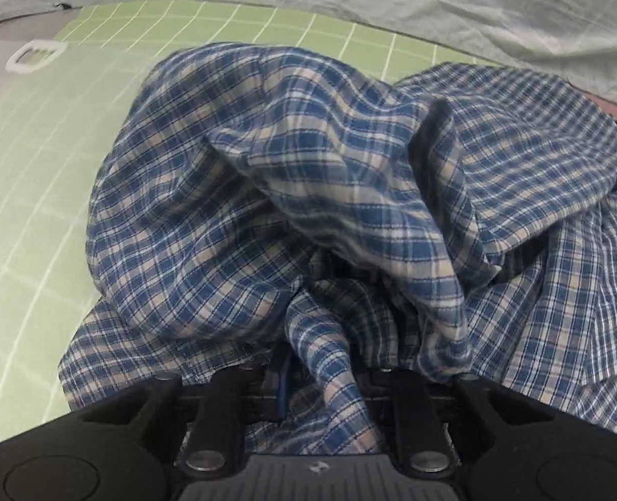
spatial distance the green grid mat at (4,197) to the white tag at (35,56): 20.2 cm
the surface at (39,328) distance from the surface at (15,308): 2.4 cm
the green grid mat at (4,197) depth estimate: 19.8 cm
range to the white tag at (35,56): 28.1 cm
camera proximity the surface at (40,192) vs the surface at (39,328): the surface at (39,328)
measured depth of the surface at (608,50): 23.6 cm
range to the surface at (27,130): 22.8 cm
